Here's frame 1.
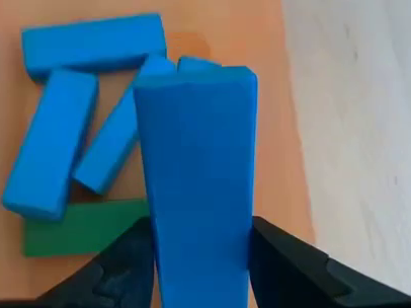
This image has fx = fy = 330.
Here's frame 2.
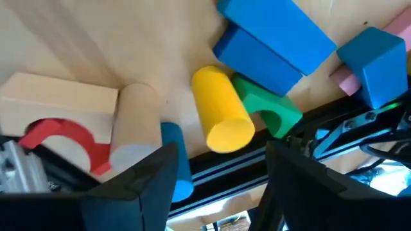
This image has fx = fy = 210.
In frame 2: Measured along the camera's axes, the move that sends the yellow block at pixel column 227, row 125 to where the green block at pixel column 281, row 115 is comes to 5 centimetres right, 1 centimetre up and 5 centimetres forward.
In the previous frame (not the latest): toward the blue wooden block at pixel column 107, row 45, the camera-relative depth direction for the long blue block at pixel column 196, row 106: farther
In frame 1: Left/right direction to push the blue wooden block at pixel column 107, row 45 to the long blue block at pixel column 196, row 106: right.
